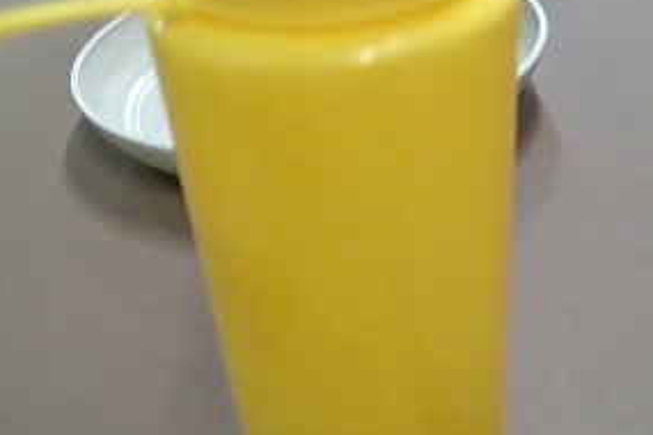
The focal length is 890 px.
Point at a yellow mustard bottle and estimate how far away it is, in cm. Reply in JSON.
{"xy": [337, 17], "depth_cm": 9.2}
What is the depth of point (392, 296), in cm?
11.2
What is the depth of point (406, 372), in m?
0.12
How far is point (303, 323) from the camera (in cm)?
11.4
